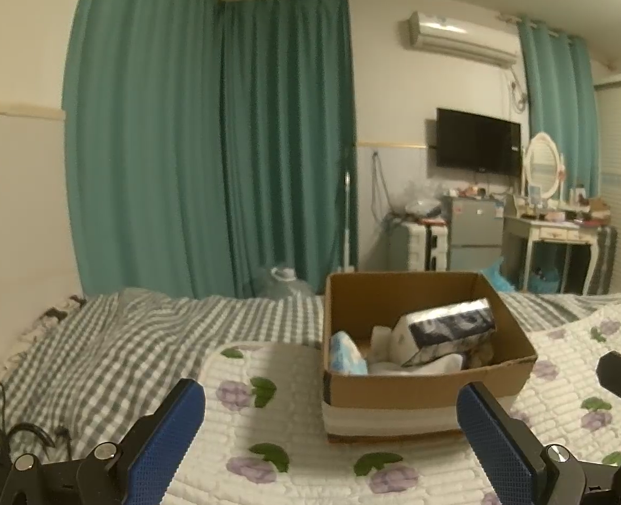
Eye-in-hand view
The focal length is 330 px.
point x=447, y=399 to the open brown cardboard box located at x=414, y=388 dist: 4 centimeters
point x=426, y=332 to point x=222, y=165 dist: 206 centimeters
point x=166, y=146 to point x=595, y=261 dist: 285 centimeters
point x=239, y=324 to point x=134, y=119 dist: 96 centimeters
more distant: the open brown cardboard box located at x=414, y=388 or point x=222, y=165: point x=222, y=165
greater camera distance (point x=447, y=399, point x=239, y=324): point x=239, y=324
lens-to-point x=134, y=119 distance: 102 centimeters
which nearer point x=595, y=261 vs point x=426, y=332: point x=426, y=332
